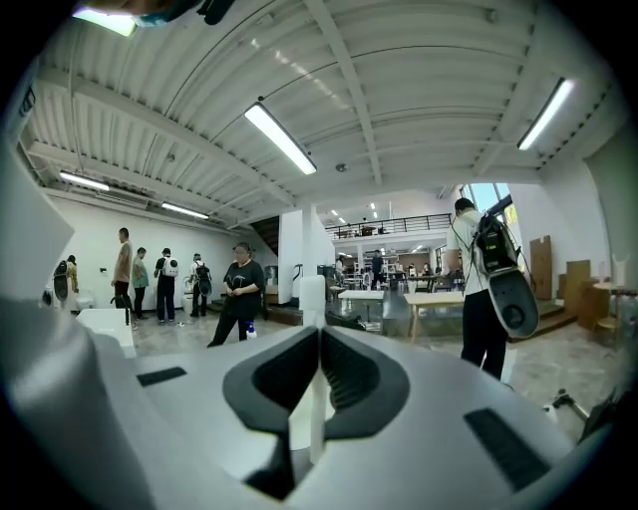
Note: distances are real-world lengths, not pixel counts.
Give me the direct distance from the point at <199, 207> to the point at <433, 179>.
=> 5.00 m
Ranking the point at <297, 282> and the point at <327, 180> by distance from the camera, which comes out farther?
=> the point at <297, 282>
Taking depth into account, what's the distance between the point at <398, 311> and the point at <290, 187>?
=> 3.19 m
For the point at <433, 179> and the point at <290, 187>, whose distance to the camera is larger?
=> the point at <290, 187>
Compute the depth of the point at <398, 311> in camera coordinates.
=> 2.55 m
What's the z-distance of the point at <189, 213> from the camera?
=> 2.78 m
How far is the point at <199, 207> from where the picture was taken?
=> 3.07 m
